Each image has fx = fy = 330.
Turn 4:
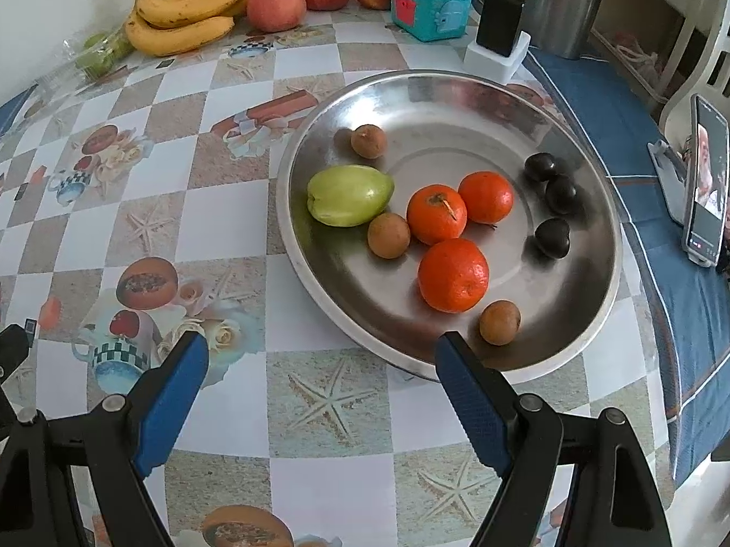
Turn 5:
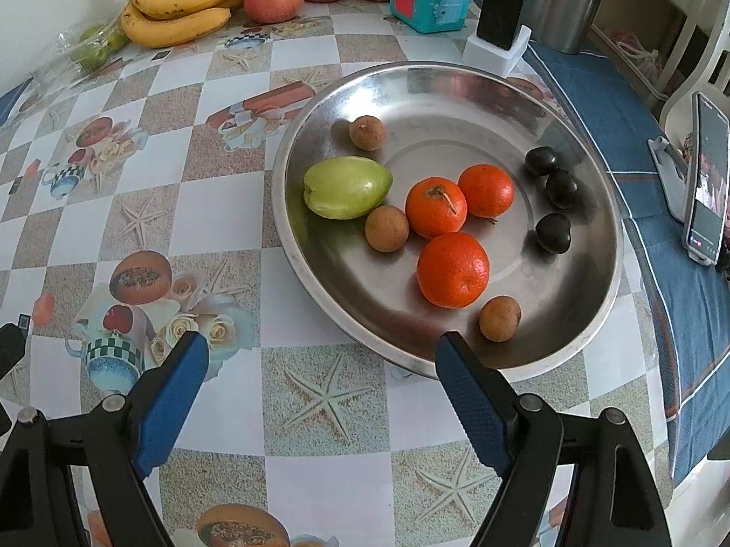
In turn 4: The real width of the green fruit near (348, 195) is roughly 0.05m.
